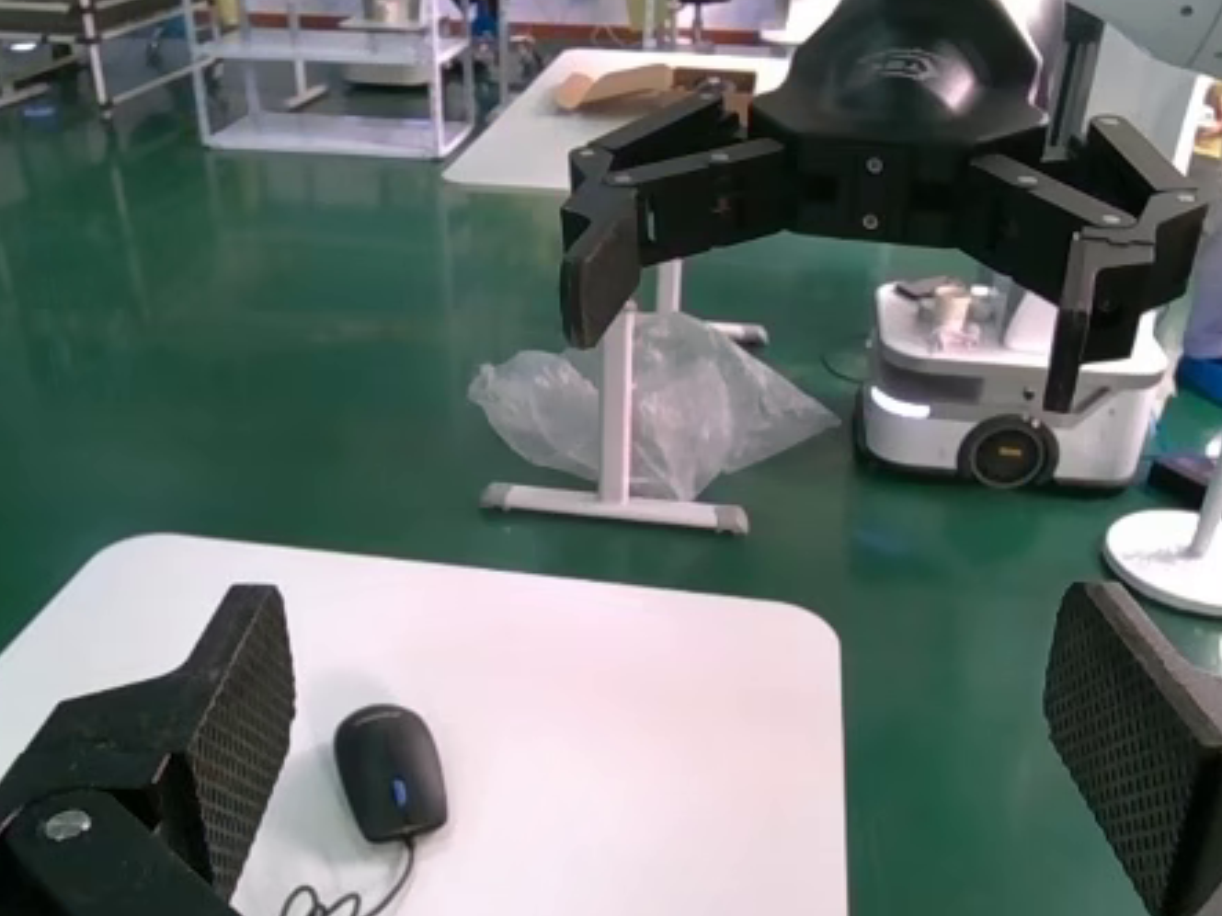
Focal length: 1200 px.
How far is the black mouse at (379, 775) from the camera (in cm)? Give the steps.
Real size ≈ 5.2 cm
Endpoints: (343, 785), (440, 761)
Size in pixels = √((440 - 343)² + (785 - 761)²) = 100 px
Depth = focal length × real size / size in pixels = 1200 × 5.2 / 100 = 62.4 cm
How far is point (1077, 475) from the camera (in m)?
1.809
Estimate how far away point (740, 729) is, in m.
0.733
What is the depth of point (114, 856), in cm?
10.1
